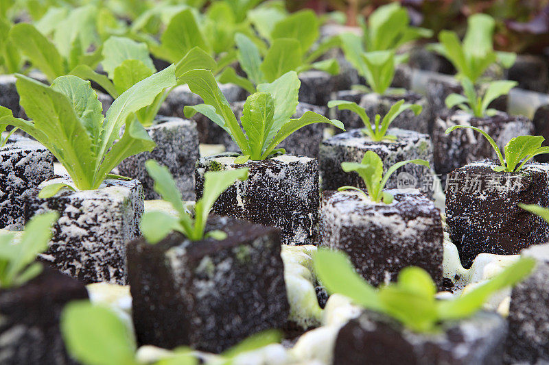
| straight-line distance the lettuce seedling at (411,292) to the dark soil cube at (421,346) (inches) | 0.6 |
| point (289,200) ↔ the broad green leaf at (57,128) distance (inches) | 3.7 |
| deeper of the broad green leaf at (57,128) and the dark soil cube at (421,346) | broad green leaf |
